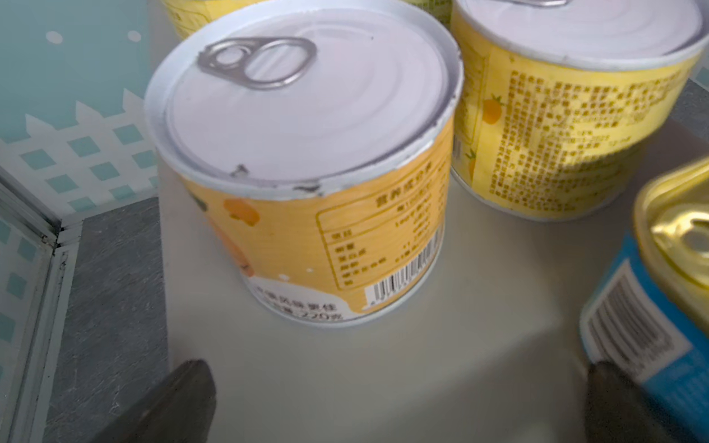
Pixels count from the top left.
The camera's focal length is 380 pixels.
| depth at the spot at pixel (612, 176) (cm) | 11.2 |
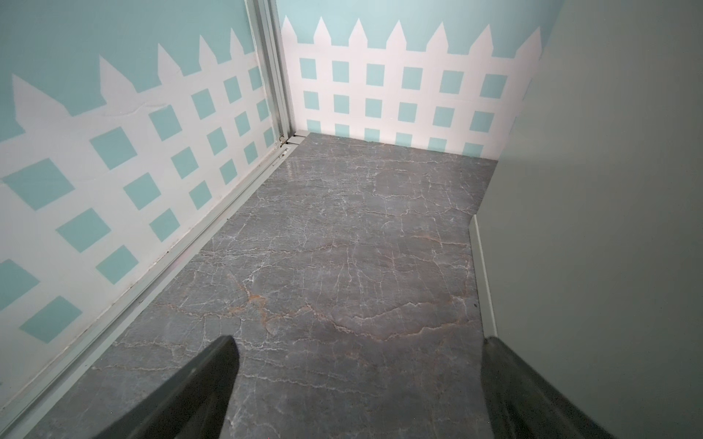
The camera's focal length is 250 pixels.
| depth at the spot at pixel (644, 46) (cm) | 9.5 |
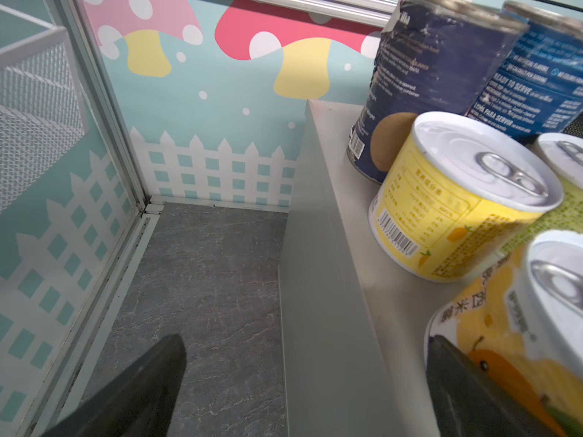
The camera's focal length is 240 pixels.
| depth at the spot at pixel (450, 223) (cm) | 11.4 |
